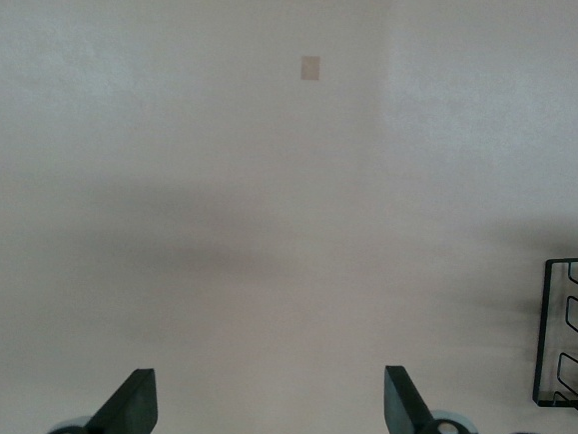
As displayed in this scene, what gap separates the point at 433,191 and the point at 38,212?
567 millimetres

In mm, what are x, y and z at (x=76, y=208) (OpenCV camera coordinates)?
(-309, -12, 565)

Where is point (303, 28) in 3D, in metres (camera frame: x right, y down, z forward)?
(0.019, -0.240, 0.498)

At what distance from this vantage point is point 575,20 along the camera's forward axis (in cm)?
47.2

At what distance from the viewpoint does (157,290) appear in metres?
0.579

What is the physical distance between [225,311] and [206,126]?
268 mm

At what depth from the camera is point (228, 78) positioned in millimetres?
516

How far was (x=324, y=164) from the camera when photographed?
52.7cm

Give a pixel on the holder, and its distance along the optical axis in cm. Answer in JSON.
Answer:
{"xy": [574, 334], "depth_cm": 54.3}

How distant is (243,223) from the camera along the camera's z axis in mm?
551

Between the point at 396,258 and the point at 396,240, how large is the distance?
26 millimetres

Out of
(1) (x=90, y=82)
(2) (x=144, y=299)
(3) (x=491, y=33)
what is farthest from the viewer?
(2) (x=144, y=299)

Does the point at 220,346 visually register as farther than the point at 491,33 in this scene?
Yes

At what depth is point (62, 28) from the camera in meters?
0.521

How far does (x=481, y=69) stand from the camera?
1.609 feet

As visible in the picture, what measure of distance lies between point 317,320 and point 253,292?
0.105m

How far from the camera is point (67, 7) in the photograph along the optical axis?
0.516 metres
